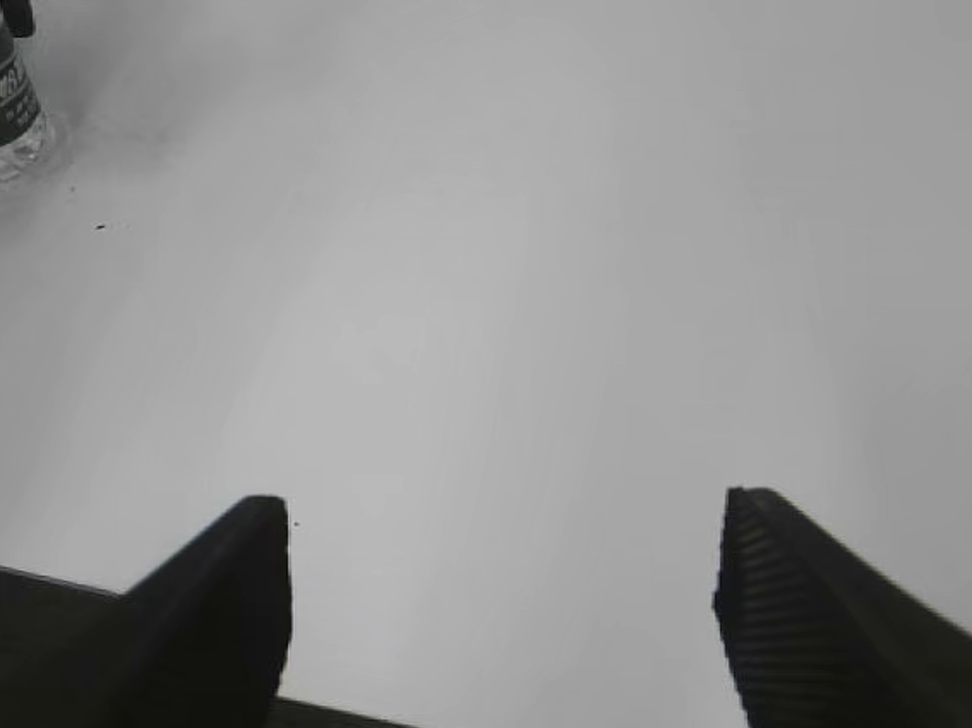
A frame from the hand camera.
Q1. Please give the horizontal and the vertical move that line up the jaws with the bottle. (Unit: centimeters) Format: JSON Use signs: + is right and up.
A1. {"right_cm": -22.3, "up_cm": 2.0}

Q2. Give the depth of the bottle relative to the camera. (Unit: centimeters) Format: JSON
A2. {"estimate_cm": 38.5}

